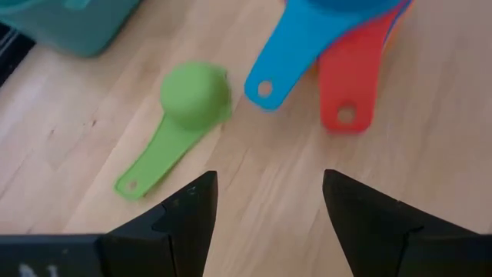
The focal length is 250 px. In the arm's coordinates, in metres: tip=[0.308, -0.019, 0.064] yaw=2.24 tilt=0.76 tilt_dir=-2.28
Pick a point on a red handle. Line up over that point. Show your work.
Red handle: pixel (346, 85)
Going straight down, the gripper lands at: (282, 207)
Offset right in the image ≈ 0.043 m
Offset up in the image ≈ 0.059 m
Image right, in the arm's axes = (cos(yaw), sin(yaw)) = (cos(2.24), sin(2.24)) = (-0.620, 0.784)
Image up, in the arm's axes = (-sin(yaw), cos(yaw)) = (-0.784, -0.620)
Move = offset right · image right + offset up · image up = 0.043 · (-0.620, 0.784) + 0.059 · (-0.784, -0.620) = (-0.073, -0.003) m
New position = tip + move = (0.308, -0.019) + (-0.073, -0.003) = (0.235, -0.022) m
Length of the move = √((-0.073)² + (-0.003)²) = 0.073 m
Lined up to begin with (within 0.02 m)? 0.073 ≥ 0.02, so no
